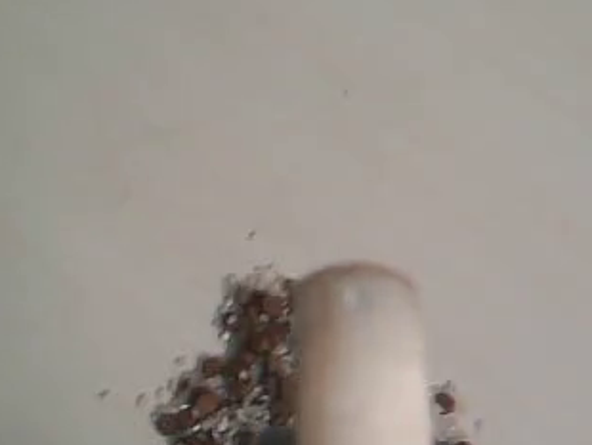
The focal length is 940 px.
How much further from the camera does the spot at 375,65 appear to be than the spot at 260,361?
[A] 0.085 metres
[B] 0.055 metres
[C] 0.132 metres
B
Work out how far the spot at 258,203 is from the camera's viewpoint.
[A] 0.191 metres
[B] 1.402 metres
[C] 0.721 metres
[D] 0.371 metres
D
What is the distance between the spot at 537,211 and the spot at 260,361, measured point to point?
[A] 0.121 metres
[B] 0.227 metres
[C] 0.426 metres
A
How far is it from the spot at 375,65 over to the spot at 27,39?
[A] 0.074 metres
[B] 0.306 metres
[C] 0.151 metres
C
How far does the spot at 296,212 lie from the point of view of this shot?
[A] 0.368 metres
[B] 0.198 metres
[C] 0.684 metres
A
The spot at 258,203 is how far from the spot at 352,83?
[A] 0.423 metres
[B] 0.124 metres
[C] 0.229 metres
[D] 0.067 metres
D
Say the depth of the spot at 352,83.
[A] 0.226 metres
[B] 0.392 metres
B
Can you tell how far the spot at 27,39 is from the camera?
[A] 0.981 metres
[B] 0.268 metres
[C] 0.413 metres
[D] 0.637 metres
C
